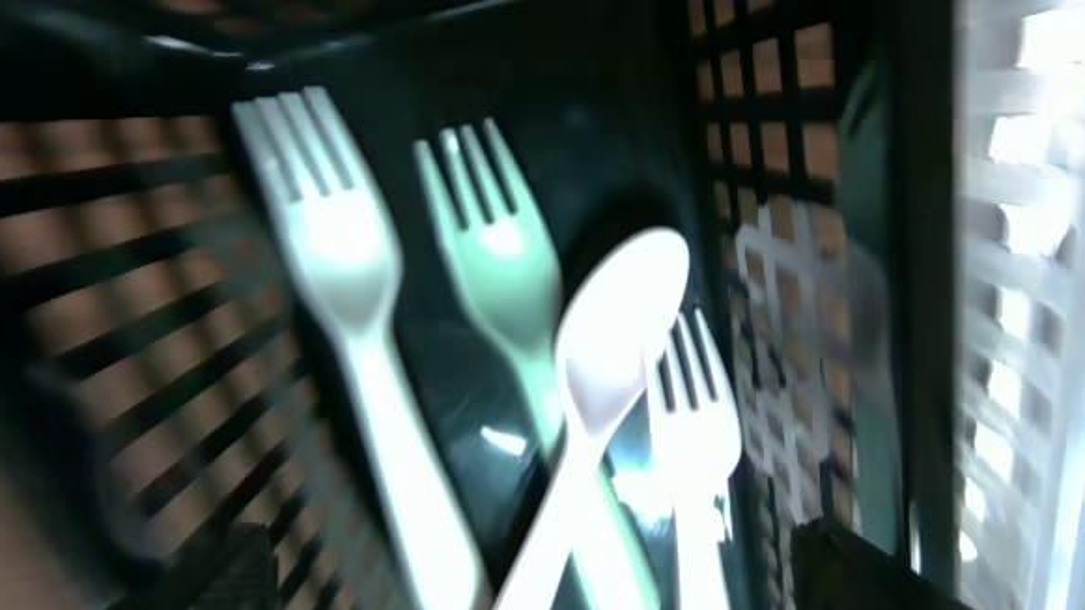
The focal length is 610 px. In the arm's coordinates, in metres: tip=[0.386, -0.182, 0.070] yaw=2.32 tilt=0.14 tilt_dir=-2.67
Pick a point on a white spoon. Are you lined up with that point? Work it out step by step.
White spoon: pixel (604, 355)
Going straight down, the gripper lands at: (550, 382)
Offset right in the picture ≈ 0.013 m
Offset up in the picture ≈ 0.011 m
Picture right, in the arm's axes = (cos(yaw), sin(yaw)) = (cos(2.32), sin(2.32)) = (-0.681, 0.732)
Picture up, in the arm's axes = (-sin(yaw), cos(yaw)) = (-0.732, -0.681)
Move = offset right × picture right + offset up × picture up = 0.013 × (-0.681, 0.732) + 0.011 × (-0.732, -0.681) = (-0.017, 0.002) m
Target = tip + move = (0.386, -0.182) + (-0.017, 0.002) = (0.369, -0.180) m
Distance to move = √((-0.017)² + 0.002²) = 0.017 m
Lined up (within 0.02 m)? 0.017 < 0.02, so yes
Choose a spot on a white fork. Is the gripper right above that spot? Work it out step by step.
White fork: pixel (365, 319)
Going straight down, the gripper lands at: (550, 382)
Offset right in the picture ≈ -0.046 m
Offset up in the picture ≈ 0.018 m
Picture right, in the arm's axes = (cos(yaw), sin(yaw)) = (cos(2.32), sin(2.32)) = (-0.681, 0.732)
Picture up, in the arm's axes = (-sin(yaw), cos(yaw)) = (-0.732, -0.681)
Move = offset right × picture right + offset up × picture up = -0.046 × (-0.681, 0.732) + 0.018 × (-0.732, -0.681) = (0.018, -0.046) m
Target = tip + move = (0.386, -0.182) + (0.018, -0.046) = (0.404, -0.228) m
Distance to move = √(0.018² + (-0.046)²) = 0.049 m
Lined up (within 0.02 m)? 0.049 ≥ 0.02, so no
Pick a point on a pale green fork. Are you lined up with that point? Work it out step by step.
Pale green fork: pixel (503, 280)
Going straight down, the gripper lands at: (550, 382)
Offset right in the picture ≈ -0.012 m
Offset up in the picture ≈ 0.027 m
Picture right, in the arm's axes = (cos(yaw), sin(yaw)) = (cos(2.32), sin(2.32)) = (-0.681, 0.732)
Picture up, in the arm's axes = (-sin(yaw), cos(yaw)) = (-0.732, -0.681)
Move = offset right × picture right + offset up × picture up = -0.012 × (-0.681, 0.732) + 0.027 × (-0.732, -0.681) = (-0.012, -0.027) m
Target = tip + move = (0.386, -0.182) + (-0.012, -0.027) = (0.374, -0.209) m
Distance to move = √((-0.012)² + (-0.027)²) = 0.030 m
Lined up (within 0.02 m)? 0.030 ≥ 0.02, so no
